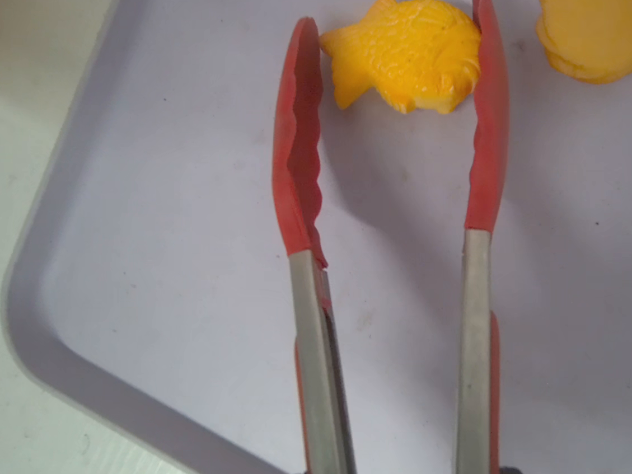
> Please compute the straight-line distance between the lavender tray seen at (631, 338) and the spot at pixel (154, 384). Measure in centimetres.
Roughly 18.2 centimetres.
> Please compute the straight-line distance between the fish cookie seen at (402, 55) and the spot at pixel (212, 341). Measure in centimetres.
Roughly 12.3 centimetres.
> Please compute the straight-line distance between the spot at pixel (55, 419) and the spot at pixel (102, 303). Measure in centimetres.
Roughly 5.2 centimetres.
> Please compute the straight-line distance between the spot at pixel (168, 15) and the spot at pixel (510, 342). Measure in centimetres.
Roughly 18.6 centimetres.
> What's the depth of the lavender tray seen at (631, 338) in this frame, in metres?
The lavender tray seen at (631, 338) sits about 0.114 metres away.
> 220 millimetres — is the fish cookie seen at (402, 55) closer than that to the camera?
Yes
